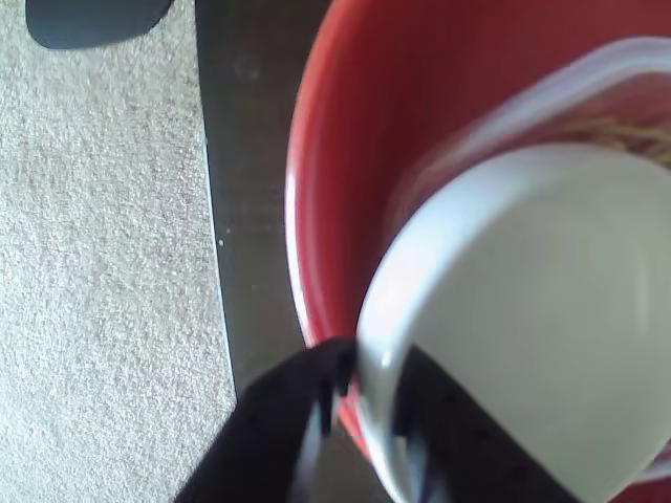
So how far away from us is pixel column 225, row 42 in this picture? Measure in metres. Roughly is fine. 0.15
